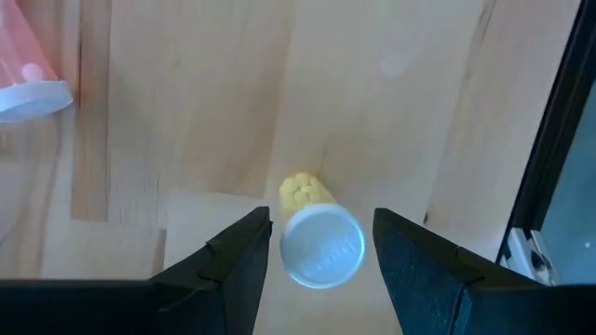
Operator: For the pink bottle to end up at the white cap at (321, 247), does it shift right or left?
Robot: Right.
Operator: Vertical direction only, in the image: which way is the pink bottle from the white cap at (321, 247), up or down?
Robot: Up.
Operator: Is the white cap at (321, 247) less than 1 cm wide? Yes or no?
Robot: No.
